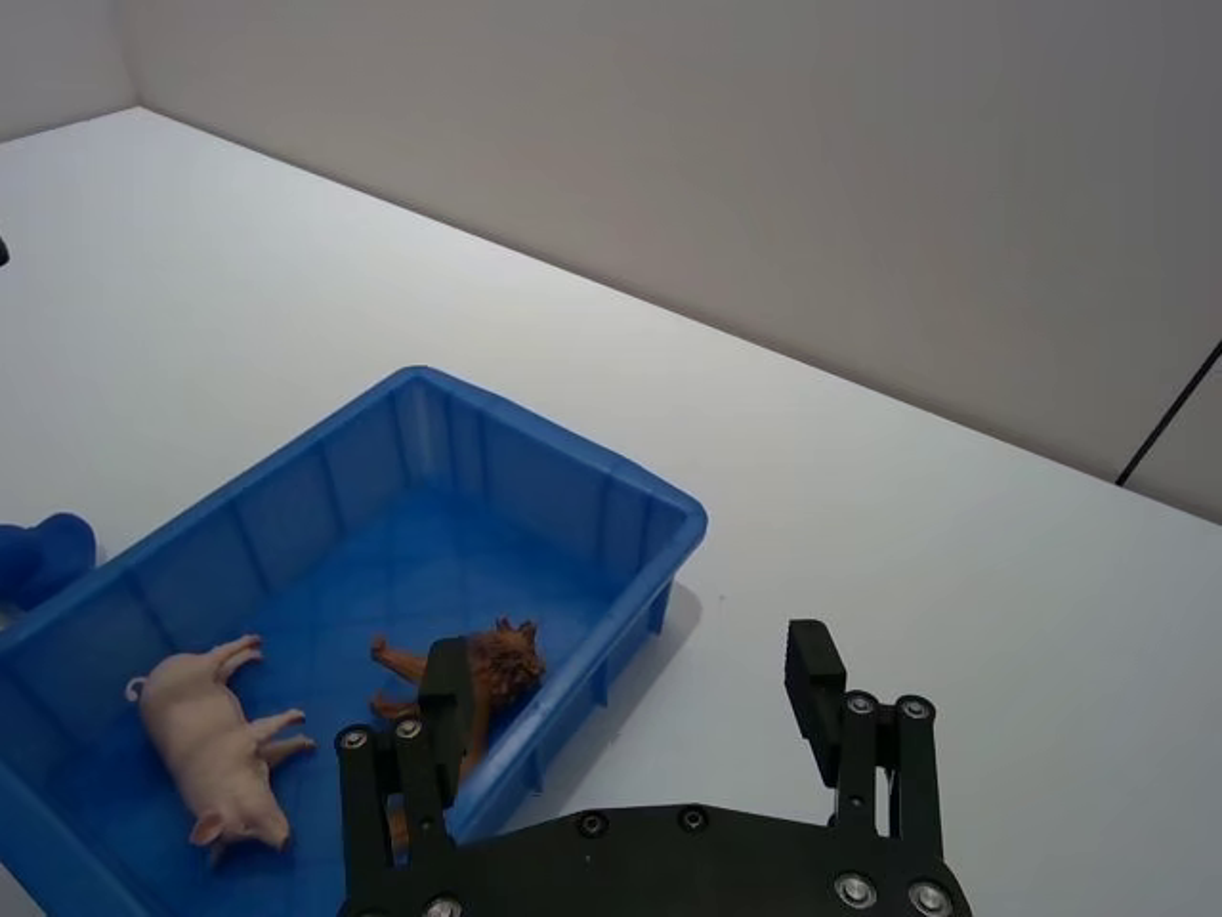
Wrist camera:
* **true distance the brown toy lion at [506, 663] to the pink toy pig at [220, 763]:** 4.3 in
